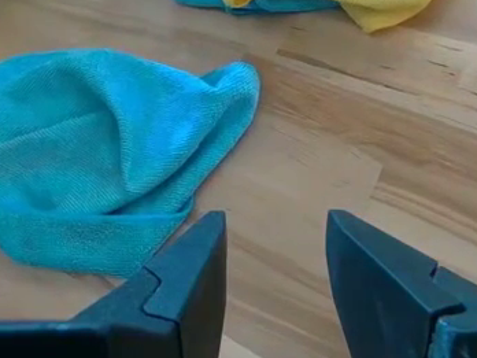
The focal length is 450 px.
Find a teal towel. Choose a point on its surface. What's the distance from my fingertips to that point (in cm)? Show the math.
Where the fingertips would meet: at (283, 228), depth: about 10.9 cm
Teal towel: at (89, 152), depth: about 29.7 cm
Forward = object depth - fingertip depth = 29.7 - 10.9 = 18.8 cm
Right of the fingertips: about -11.1 cm
Down from the fingertips: about -1.8 cm
Straight-line distance = sqrt(forward^2 + right^2 + down^2) = sqrt(18.8^2 + (-11.1)^2 + (-1.8)^2) = 21.9 cm
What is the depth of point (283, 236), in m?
0.260
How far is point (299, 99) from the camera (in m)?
0.292
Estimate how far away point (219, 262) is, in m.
0.086
